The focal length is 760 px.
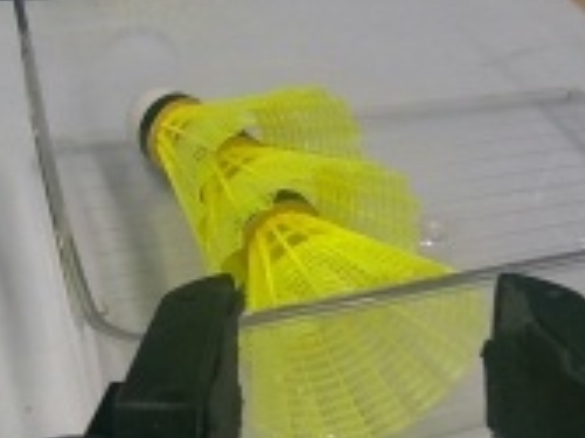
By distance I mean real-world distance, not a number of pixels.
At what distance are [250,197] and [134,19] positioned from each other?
89 mm

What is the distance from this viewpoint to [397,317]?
157mm

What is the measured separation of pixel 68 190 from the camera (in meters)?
0.271

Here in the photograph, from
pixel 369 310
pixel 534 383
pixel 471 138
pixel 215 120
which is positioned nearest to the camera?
pixel 534 383

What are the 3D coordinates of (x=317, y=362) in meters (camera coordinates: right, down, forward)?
(0.005, 0.031, 0.160)

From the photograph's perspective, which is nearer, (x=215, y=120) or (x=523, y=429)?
(x=523, y=429)

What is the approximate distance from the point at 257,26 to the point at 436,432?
15.9 cm

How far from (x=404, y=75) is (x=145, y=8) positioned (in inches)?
4.72

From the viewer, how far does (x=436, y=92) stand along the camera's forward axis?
0.345 m

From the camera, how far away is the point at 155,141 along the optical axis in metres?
0.258

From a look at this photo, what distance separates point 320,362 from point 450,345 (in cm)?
3.4

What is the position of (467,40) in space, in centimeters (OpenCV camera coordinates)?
(7.4, -7.4, 32.7)

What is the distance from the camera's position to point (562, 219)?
29.5 cm

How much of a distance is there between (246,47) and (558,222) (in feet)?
0.448

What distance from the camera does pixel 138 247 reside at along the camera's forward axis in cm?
25.5

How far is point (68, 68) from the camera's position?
267 mm

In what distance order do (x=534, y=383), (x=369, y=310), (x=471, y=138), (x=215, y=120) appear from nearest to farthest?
(x=534, y=383), (x=369, y=310), (x=215, y=120), (x=471, y=138)

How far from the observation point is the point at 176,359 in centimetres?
7.8

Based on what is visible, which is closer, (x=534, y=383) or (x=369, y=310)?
(x=534, y=383)

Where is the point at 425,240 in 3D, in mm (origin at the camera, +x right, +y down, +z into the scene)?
(48, 8, 277)

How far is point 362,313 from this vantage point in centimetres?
15.0
